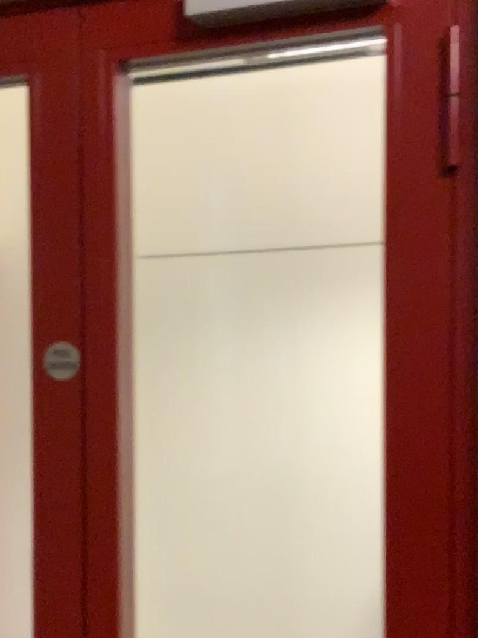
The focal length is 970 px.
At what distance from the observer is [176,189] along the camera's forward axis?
4.43 m

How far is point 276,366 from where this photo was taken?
422 cm

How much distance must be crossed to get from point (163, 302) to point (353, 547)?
1.37m

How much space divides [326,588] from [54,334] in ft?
9.44

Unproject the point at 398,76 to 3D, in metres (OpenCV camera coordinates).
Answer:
(0.22, -0.33, 1.36)

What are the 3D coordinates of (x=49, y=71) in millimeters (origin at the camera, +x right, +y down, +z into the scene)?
(-293, -381, 1539)

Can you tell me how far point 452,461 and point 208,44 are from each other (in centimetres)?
69

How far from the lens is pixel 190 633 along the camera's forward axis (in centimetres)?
425

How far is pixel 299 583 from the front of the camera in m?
4.12

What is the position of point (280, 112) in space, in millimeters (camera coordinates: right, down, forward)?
(178, -878, 4265)

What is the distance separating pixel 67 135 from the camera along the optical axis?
1521mm

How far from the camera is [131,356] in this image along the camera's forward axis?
4.37m

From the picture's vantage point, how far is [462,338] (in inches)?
50.7

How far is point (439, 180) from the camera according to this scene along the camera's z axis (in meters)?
1.33

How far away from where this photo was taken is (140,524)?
170 inches
